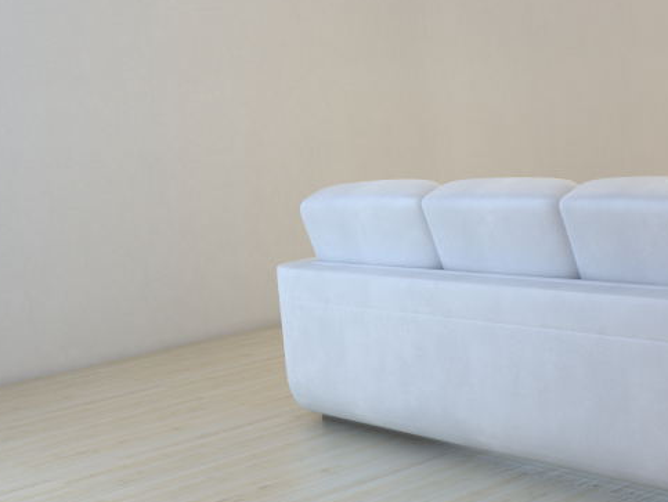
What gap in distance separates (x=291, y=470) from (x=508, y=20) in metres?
4.38

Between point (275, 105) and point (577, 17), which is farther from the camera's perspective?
point (577, 17)

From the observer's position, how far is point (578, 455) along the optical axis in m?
3.34

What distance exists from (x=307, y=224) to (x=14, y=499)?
132 cm

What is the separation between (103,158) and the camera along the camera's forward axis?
19.3ft

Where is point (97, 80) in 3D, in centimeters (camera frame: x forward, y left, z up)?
(586, 111, 80)

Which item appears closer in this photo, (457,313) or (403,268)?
(457,313)

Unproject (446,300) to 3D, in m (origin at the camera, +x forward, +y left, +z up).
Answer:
(3.67, -0.34, -0.15)

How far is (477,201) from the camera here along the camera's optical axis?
11.8ft

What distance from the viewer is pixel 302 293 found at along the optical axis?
4.26 m

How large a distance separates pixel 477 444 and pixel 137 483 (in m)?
1.08

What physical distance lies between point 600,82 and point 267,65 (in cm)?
267

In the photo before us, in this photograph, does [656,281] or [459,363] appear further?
[459,363]

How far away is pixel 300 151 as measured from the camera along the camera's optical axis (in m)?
6.59

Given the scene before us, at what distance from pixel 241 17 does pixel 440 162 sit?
156 centimetres

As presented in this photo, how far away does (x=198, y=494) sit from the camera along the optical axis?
3715 millimetres

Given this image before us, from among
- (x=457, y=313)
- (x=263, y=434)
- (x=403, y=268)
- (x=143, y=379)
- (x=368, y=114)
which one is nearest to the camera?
(x=457, y=313)

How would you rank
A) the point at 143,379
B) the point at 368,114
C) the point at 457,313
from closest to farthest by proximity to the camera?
the point at 457,313 < the point at 143,379 < the point at 368,114

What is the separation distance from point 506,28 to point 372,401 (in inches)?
159

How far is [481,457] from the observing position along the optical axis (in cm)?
379

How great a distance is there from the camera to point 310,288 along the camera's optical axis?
422cm

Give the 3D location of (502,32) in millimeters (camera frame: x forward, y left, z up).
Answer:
(7474, -1036, 1342)

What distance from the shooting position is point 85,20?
5809mm
